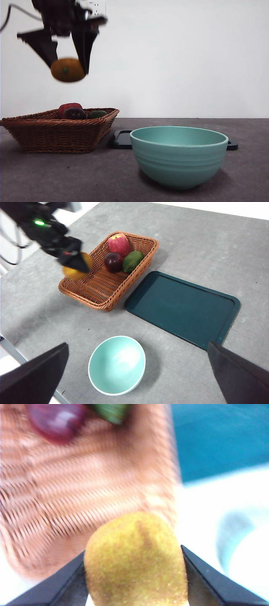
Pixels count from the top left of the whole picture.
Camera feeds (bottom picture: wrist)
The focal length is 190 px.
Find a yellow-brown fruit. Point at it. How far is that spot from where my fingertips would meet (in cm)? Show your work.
Where the fingertips would meet: at (139, 551), depth: about 12.3 cm
Yellow-brown fruit: at (134, 559), depth: about 8.7 cm
Forward = object depth - fingertip depth = 8.7 - 12.3 = -3.6 cm
Right of the fingertips: about -0.2 cm
Down from the fingertips: about -0.5 cm
Total distance = sqrt(forward^2 + right^2 + down^2) = sqrt((-3.6)^2 + (-0.2)^2 + (-0.5)^2) = 3.6 cm
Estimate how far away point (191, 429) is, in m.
0.260
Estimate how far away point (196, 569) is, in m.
0.090
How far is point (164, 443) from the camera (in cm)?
19.4
